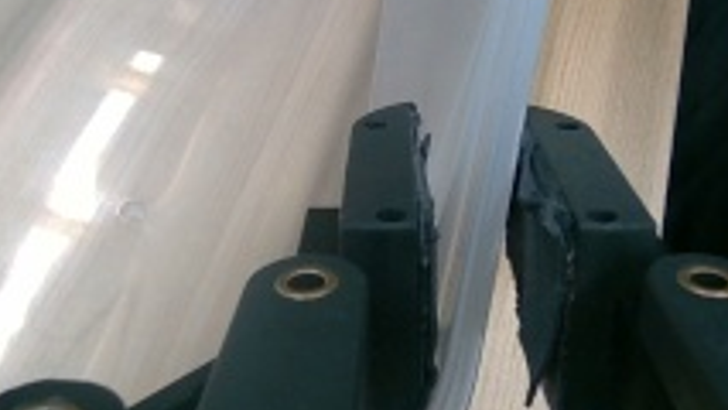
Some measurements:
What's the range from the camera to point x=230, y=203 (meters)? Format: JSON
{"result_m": 0.192}
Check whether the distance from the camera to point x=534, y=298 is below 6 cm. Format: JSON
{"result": false}
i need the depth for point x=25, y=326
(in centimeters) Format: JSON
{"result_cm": 17.5}
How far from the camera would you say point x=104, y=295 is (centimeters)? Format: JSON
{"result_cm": 18.0}
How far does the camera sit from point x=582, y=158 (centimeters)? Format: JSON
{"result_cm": 9.4}
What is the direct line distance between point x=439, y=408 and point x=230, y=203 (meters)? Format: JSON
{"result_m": 0.112}
